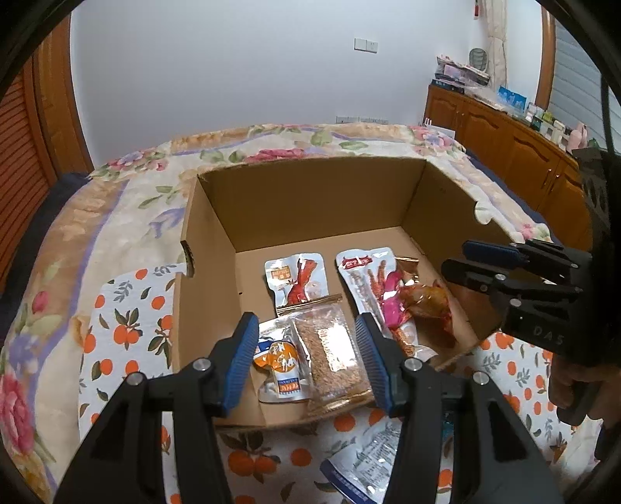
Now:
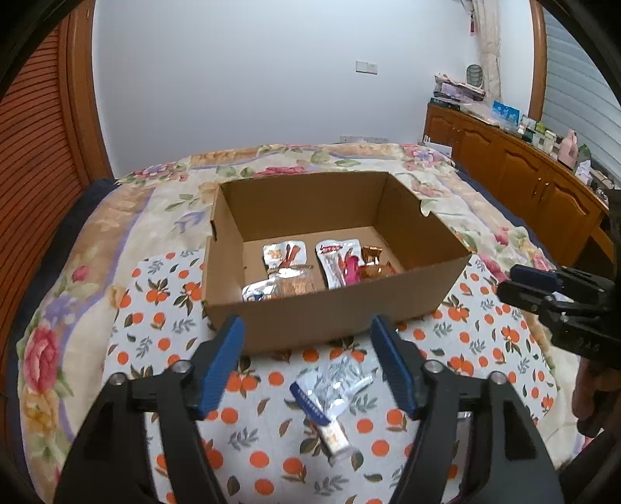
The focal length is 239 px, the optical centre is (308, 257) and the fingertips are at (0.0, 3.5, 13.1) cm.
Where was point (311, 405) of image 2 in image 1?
[350, 487]
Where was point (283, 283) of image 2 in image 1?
[301, 328]
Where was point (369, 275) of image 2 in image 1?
[417, 302]
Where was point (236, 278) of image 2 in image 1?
[228, 315]
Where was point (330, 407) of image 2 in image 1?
[376, 488]
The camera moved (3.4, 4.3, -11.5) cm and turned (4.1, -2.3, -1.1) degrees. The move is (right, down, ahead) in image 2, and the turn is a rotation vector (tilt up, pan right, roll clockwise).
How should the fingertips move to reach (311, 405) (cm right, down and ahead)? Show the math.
In image 1: (350, 487)
Lens distortion: too large to triangulate
Estimated depth: about 22.8 cm
Right of the camera: about 0.3 cm
Down from the camera: about 16.4 cm
Offset = (right, down, depth) - fingertips = (0.3, 16.4, 22.8) - (0.0, 3.5, 13.1) = (0.3, 12.9, 9.7) cm
Between the fingers? no
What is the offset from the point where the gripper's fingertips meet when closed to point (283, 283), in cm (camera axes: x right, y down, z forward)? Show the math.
In image 1: (301, 328)
Lens distortion: small
Corrected for the turn = (301, 328) rotated by (-4.1, 2.3, 1.1) degrees = (309, 347)
Shift in y = 347 - 283 = 64 px
Pixels from centre = 347 - 257 = 90 px
Depth = (focal length * move down - pixels from centre * move ahead) / shift = (239 * 4.3 - 90 * (-11.5)) / 64 = (1027.7 - (-1035)) / 64 = 2062.7 / 64 = 32.2 cm
Right of the camera = (x - centre x) * depth / focal length = (283 - 308) * 32.2 / 239 = -3.4 cm
Down from the camera = (y - centre y) * depth / focal length = (283 - 257) * 32.2 / 239 = 3.5 cm
Offset = (right, down, depth) - fingertips = (-3.4, 3.5, 32.2) - (0.0, 3.5, 13.1) = (-3.4, 0.0, 19.1) cm
Between the fingers? no
